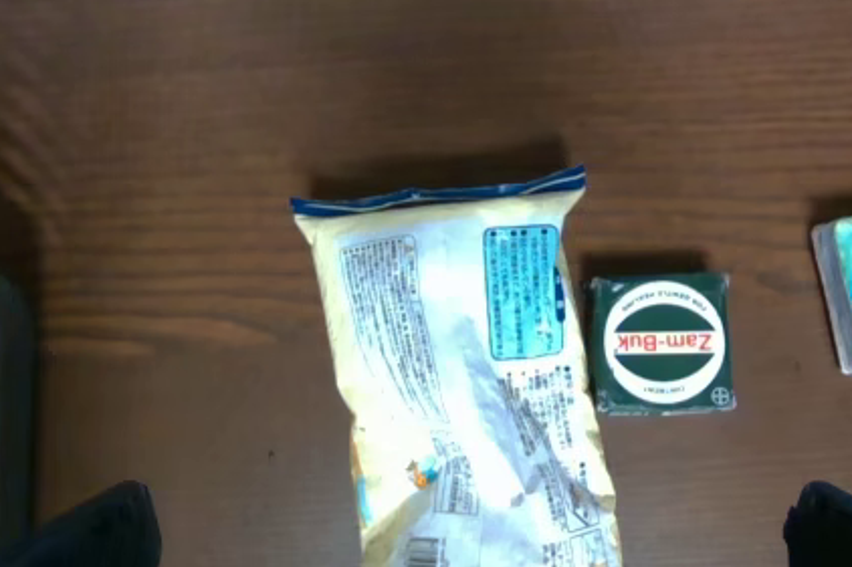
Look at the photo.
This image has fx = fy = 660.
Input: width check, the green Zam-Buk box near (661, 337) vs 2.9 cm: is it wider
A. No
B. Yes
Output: B.
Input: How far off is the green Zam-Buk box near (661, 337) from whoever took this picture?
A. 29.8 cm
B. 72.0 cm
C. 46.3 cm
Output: A.
